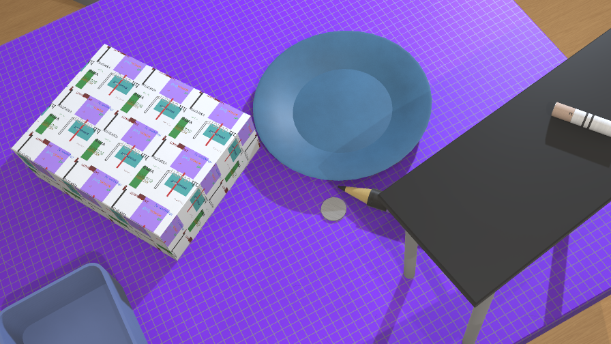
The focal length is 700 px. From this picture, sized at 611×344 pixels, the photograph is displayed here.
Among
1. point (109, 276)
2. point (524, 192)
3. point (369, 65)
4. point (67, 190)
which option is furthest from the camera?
point (369, 65)

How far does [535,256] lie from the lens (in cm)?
46.2

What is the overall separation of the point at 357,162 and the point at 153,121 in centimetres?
20.8

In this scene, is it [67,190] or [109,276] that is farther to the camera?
[67,190]

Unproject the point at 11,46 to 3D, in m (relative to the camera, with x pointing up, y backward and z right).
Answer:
(0.152, -0.847, -0.356)

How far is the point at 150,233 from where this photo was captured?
64.6cm

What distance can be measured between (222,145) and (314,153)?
3.99 inches

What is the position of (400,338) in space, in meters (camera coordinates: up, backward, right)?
(-0.150, -0.630, 0.086)

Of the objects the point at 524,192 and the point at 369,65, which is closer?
the point at 524,192

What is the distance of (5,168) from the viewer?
30.07 inches

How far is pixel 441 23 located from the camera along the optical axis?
793 mm

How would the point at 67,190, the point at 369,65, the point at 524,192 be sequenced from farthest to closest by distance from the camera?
the point at 369,65 > the point at 67,190 > the point at 524,192

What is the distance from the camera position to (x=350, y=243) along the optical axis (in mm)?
679

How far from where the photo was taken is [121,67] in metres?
0.733

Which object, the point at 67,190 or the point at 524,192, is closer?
the point at 524,192

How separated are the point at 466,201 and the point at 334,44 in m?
0.342

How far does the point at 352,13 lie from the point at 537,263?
1.161 ft

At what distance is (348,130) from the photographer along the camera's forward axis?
73.5cm

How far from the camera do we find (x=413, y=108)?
0.728 metres

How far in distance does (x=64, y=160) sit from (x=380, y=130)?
319mm

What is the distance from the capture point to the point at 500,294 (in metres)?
0.640

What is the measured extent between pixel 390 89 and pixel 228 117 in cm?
18.2

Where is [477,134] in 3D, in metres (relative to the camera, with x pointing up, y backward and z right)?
(0.028, -0.510, 0.125)
